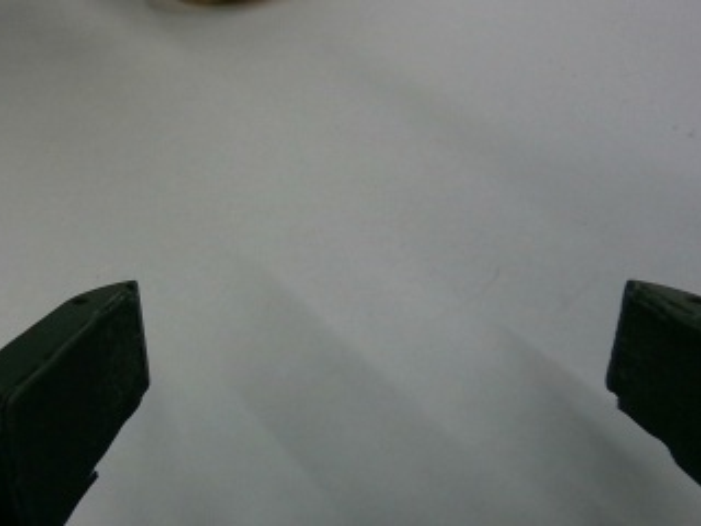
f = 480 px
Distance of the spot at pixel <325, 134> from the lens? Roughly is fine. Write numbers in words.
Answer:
Sixteen centimetres.
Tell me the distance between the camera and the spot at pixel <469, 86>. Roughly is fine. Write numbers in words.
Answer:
Seventeen centimetres.
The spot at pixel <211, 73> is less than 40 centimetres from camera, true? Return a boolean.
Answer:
True
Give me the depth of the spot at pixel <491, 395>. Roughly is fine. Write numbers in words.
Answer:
Eleven centimetres.
